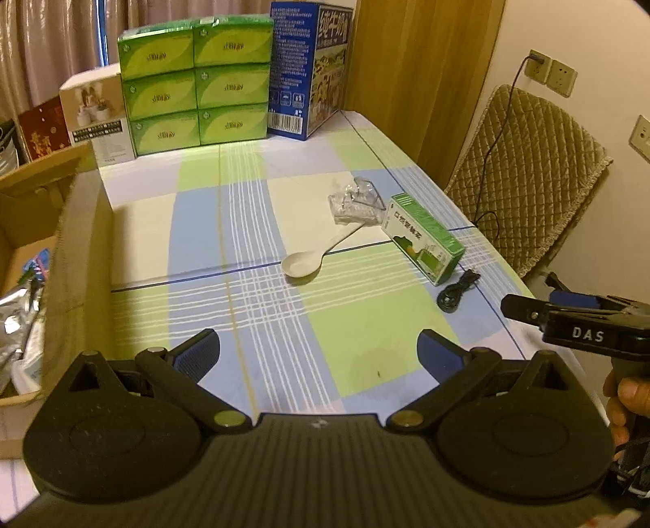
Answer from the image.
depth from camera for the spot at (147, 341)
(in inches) approx. 10.2 in
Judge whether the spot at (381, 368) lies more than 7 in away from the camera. yes
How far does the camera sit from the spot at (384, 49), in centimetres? approx. 60.2 cm
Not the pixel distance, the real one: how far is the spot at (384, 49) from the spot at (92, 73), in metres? approx. 0.645 m
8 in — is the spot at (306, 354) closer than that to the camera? no
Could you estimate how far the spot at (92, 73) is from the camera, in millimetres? approx. 351 mm
